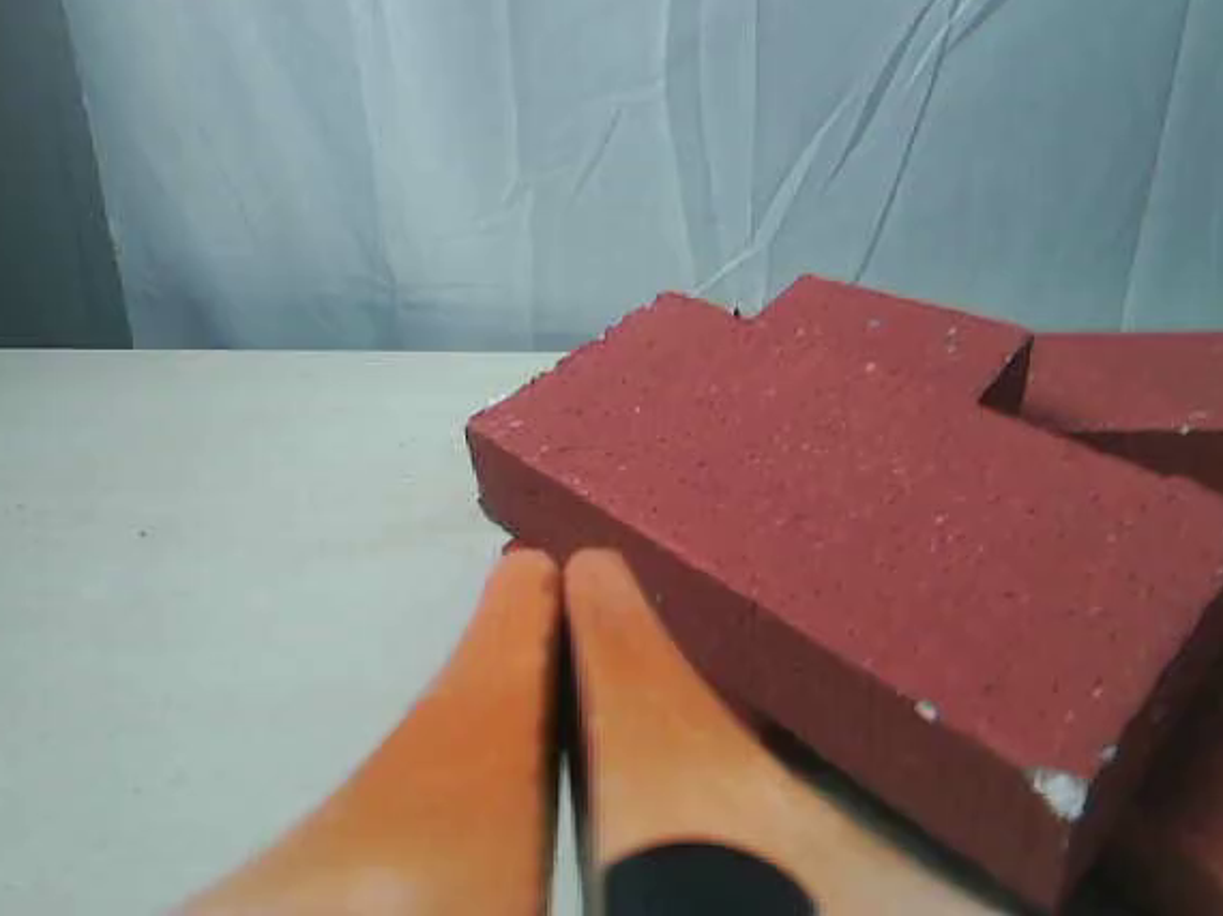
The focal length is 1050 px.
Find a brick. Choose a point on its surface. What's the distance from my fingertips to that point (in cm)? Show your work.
Where the fingertips would meet: pixel (563, 634), depth: about 12.0 cm
Brick: pixel (970, 603), depth: about 30.1 cm
Ahead = object depth - fingertip depth = 30.1 - 12.0 = 18.1 cm
Right of the fingertips: about 11.8 cm
Down from the fingertips: about 3.9 cm
Total distance = sqrt(ahead^2 + right^2 + down^2) = sqrt(18.1^2 + 11.8^2 + 3.9^2) = 22.0 cm
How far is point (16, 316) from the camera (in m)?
0.753
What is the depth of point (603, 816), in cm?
7.1
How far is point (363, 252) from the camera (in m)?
0.726
